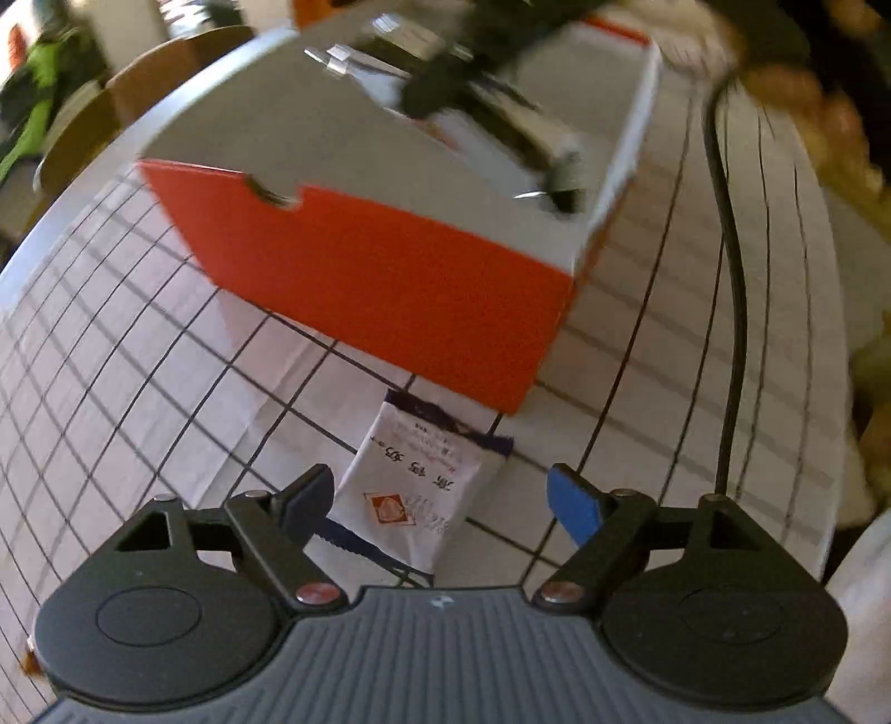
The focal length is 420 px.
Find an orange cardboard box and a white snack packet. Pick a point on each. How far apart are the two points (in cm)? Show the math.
Orange cardboard box: at (390, 273), depth ≈ 13.9 cm
White snack packet: at (424, 490), depth ≈ 18.5 cm
Gap in the image plane ≈ 8.8 cm
Depth gap = 18.5 - 13.9 = 4.6 cm
Distance = sqrt(gap in the image plane^2 + depth gap^2) = sqrt(8.8^2 + 4.6^2) = 9.9 cm
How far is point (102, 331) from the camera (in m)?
0.221
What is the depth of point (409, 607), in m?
0.057
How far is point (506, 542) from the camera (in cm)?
17.4
